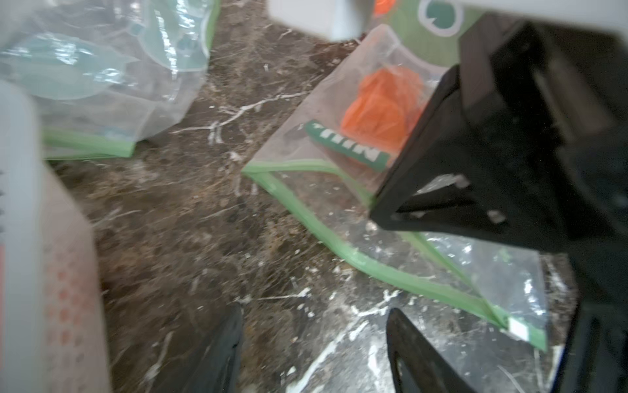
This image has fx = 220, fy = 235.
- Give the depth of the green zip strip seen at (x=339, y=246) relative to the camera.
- about 19.9 centimeters
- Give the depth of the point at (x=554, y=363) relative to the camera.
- about 19.3 centimeters
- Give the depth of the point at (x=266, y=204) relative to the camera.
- about 22.3 centimeters
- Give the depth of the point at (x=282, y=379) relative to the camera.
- about 16.3 centimeters
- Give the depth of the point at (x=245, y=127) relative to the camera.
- about 26.3 centimeters
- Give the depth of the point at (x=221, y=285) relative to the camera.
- about 18.6 centimeters
